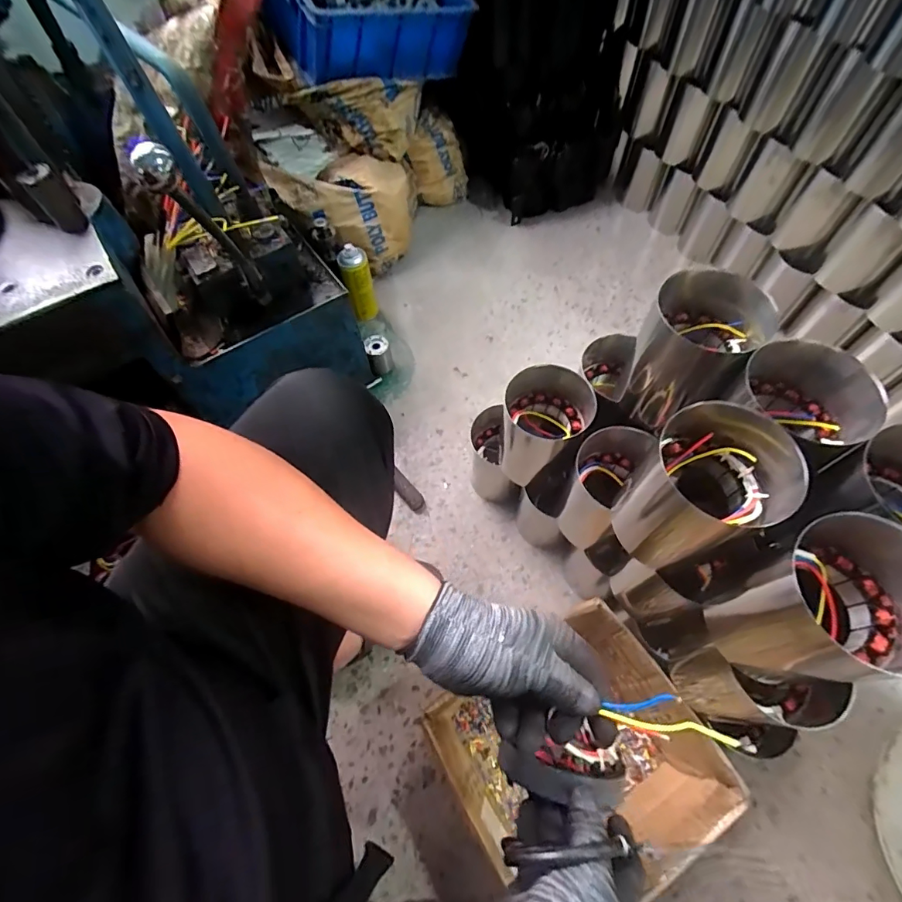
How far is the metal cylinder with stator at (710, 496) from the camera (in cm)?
49.9
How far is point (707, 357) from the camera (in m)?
0.519
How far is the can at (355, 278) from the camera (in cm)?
103.6
